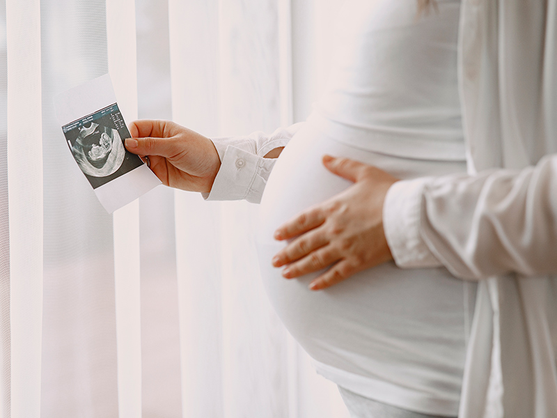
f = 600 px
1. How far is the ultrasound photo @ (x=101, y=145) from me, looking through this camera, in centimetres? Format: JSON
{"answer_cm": 90.4}
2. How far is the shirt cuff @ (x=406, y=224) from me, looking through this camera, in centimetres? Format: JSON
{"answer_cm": 65.1}
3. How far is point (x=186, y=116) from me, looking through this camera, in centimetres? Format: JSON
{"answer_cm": 126.5}
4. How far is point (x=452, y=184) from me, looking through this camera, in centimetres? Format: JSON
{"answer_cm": 64.0}
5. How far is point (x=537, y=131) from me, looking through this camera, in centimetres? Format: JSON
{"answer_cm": 68.1}
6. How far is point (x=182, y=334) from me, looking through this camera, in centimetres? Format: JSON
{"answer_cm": 129.1}
